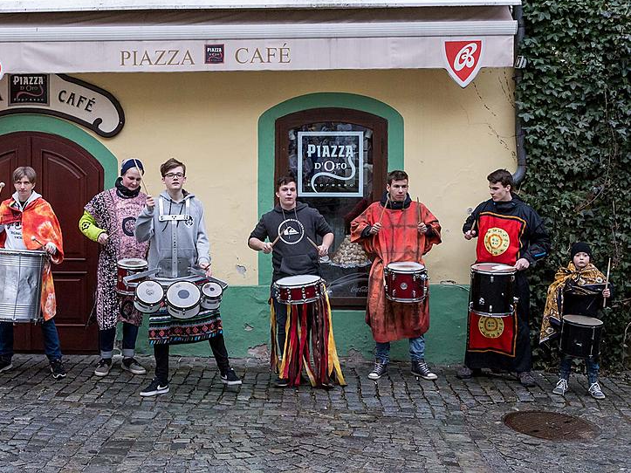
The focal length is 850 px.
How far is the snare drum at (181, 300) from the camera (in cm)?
634.0
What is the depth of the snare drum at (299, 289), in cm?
659.0
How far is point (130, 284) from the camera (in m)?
6.902
